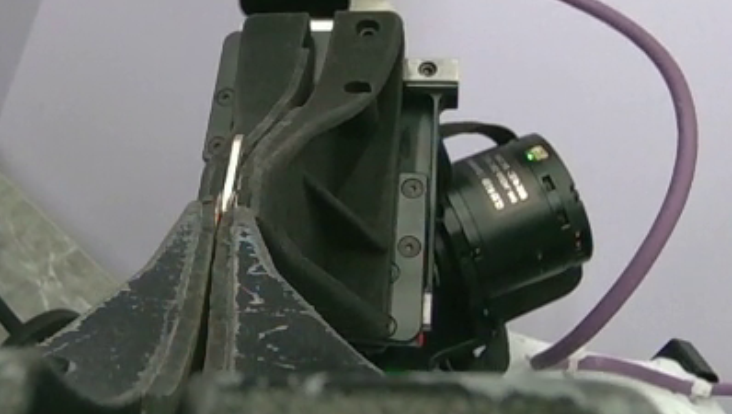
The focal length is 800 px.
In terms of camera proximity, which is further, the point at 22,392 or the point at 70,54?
the point at 70,54

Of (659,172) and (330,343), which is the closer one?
(330,343)

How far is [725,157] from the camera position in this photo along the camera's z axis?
73.1 centimetres

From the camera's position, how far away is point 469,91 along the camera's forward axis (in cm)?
79.3

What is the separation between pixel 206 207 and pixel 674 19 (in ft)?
2.18

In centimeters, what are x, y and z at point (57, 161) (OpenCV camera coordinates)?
(-40.9, -5.9, 101.0)

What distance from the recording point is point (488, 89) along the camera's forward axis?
787 mm

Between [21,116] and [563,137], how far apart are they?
2.281 ft

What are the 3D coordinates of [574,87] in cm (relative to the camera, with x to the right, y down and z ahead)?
(19.0, -11.2, 75.8)

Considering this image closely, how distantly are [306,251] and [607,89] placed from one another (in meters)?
0.62

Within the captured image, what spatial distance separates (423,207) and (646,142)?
1.867ft

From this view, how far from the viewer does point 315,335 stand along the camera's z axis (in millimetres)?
88

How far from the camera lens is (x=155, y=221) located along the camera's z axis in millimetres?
978

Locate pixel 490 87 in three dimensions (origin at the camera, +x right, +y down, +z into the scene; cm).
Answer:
(11.8, -11.7, 78.6)

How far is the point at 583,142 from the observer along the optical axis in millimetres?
771

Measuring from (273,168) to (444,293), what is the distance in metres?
0.18

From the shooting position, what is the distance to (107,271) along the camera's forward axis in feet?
3.21

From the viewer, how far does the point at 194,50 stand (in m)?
0.89

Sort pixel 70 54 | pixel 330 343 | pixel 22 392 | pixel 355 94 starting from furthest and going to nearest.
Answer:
pixel 70 54 → pixel 355 94 → pixel 330 343 → pixel 22 392

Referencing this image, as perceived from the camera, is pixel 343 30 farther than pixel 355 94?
Yes

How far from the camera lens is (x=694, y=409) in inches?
18.24

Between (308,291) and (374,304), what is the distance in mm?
37

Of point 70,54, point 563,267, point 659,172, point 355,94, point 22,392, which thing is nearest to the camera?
point 22,392
